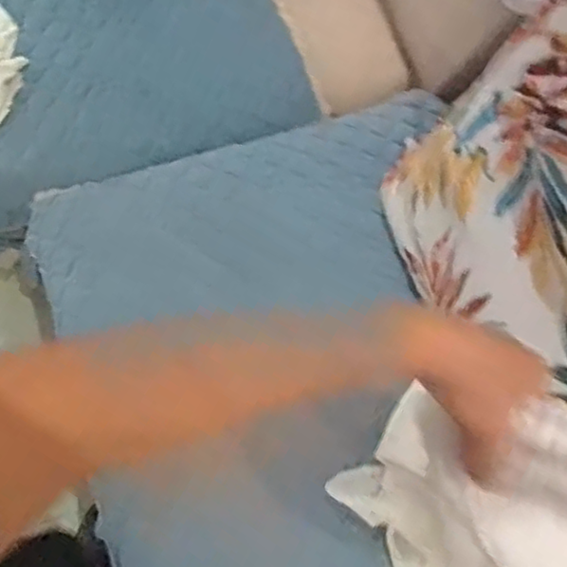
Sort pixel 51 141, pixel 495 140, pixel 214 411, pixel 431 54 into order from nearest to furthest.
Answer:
1. pixel 214 411
2. pixel 495 140
3. pixel 51 141
4. pixel 431 54

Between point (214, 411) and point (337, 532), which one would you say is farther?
point (337, 532)

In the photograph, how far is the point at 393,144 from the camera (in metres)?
1.040

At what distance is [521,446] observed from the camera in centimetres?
41.4

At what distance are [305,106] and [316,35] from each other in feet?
0.405

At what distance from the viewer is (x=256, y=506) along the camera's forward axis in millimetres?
894

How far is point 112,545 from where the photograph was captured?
0.845 m

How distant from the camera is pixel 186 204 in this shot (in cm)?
98.4

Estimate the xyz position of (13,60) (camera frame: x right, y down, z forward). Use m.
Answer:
(-0.456, -0.378, 0.964)

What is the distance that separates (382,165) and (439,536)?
0.550 m

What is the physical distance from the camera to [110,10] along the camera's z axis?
103.0cm

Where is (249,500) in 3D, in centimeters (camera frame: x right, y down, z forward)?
(-5.3, 30.9, 89.4)

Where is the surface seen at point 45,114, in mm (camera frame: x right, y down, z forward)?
(-400, -284, 967)

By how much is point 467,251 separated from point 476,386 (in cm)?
52.7

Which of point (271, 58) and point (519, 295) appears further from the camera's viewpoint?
point (271, 58)

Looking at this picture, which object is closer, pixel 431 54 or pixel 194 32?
pixel 194 32

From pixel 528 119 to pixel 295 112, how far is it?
40.5cm

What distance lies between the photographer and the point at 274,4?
107.2cm

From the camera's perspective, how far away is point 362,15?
106.7 cm

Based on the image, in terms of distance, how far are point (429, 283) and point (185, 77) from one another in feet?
1.741

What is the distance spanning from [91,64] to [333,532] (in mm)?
833

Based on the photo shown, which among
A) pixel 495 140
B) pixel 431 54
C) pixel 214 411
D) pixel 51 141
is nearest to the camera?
pixel 214 411

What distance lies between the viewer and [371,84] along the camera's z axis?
1.061m
